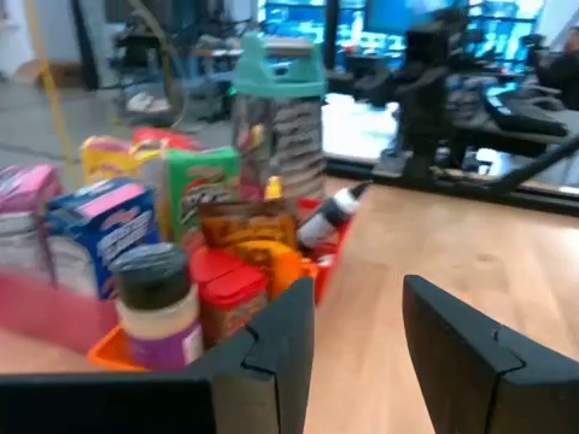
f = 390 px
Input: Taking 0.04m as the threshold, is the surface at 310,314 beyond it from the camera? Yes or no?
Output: Yes.
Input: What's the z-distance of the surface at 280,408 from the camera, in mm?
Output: About 62mm.
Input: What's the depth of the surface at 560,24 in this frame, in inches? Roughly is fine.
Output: About 134in.
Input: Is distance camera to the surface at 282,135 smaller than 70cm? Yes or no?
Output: Yes.
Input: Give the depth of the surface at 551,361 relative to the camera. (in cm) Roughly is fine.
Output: About 6cm.
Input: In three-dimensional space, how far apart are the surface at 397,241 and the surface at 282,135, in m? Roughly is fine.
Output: About 0.21m.
